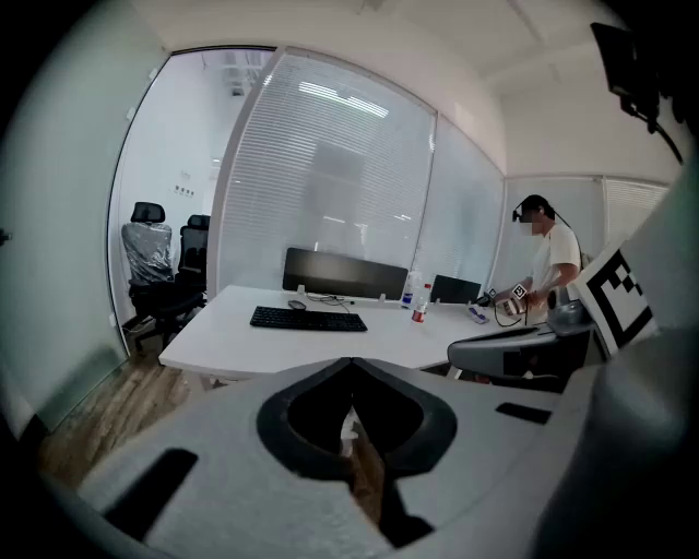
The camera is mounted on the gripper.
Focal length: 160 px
farther item, pixel (428, 135) vs pixel (418, 359) = pixel (428, 135)
camera distance difference pixel (312, 197) vs the keyboard at (307, 320) = 23.3 cm
spatial distance pixel (401, 218) to the keyboard at (307, 320) = 87.7 cm
pixel (465, 292) → pixel (418, 359) length = 133.6 cm
distance between pixel (374, 283) and pixel (428, 135) = 122.0 cm
estimated 3D distance, pixel (404, 167) to pixel (312, 197) = 66.3 cm
camera depth of pixel (465, 292) = 147.2 cm
pixel (374, 283) camera distance = 105.5 cm
